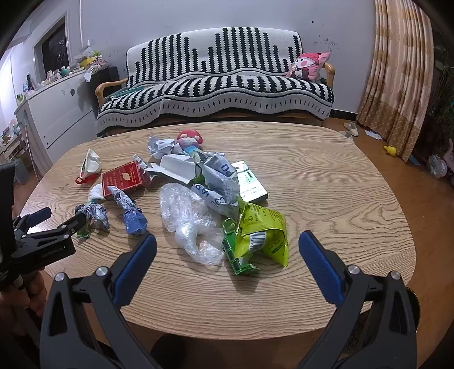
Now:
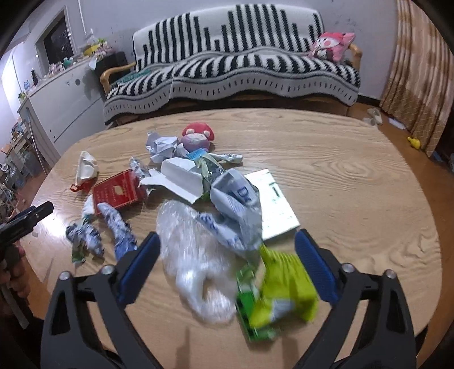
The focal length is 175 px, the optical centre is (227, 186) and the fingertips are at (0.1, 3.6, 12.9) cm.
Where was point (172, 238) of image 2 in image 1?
[173, 204]
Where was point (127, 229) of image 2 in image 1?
[133, 204]
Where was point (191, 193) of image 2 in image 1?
[185, 177]
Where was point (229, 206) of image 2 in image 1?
[215, 175]
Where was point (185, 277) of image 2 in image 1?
[183, 228]
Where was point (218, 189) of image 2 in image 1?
[207, 165]
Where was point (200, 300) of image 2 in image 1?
[195, 246]
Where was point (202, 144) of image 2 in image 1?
[194, 144]
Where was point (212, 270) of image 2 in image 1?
[203, 224]
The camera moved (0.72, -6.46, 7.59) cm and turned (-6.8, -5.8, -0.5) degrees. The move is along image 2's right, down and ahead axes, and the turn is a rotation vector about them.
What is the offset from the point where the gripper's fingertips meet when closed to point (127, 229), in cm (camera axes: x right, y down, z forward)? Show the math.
Match in image 1: (133, 204)
Lens distortion: too large to triangulate
Estimated depth ≈ 21.4 cm
Right of the camera ≈ -14.3 cm
Down from the camera ≈ 6.1 cm
From the fingertips = (right, down, depth) − fingertips = (-14.3, 6.1, 21.4) − (0.1, 3.6, 12.9) = (-14.4, 2.5, 8.5) cm
Would closing now pinch that exact spot? no
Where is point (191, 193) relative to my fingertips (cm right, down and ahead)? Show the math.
Match in image 1: (185, 177)
Lens distortion: small
Corrected for the turn = (185, 177) rotated by (6.8, 5.8, 0.5) degrees = (203, 156)
Shift in y = 156 − 193 = -37 px
Pixels from centre = 156 − 186 = -30 px
Depth = (focal length × move down − pixels from centre × move ahead) / shift = (175 × (-6.46) − (-30) × 7.59) / (-37) = (-1130.5 − (-227.7)) / (-37) = -902.8 / (-37) = 24.4 cm
Right of the camera ≈ -5.2 cm
Down from the camera ≈ 1.0 cm
From the fingertips = (right, down, depth) − fingertips = (-5.2, 1.0, 24.4) − (0.1, 3.6, 12.9) = (-5.3, -2.6, 11.5) cm
Would closing now pinch that exact spot? no
